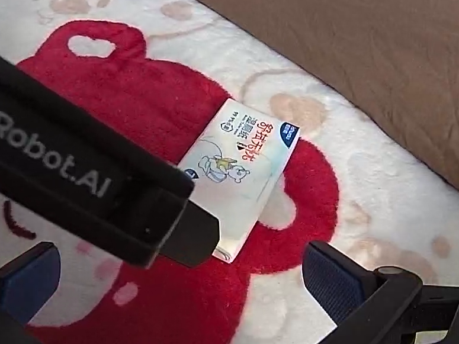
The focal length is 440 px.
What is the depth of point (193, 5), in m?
0.338
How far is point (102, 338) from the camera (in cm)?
15.4
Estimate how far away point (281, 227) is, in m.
0.194
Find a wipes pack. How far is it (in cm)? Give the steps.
Pixel: (236, 164)
Edges: (185, 155), (268, 197)
Apparent size = √((268 − 185)² + (197 − 155)²) = 93 px
True size ≈ 4.2 cm
Depth = focal length × true size ÷ apparent size = 440 × 4.2 ÷ 93 = 19.9 cm
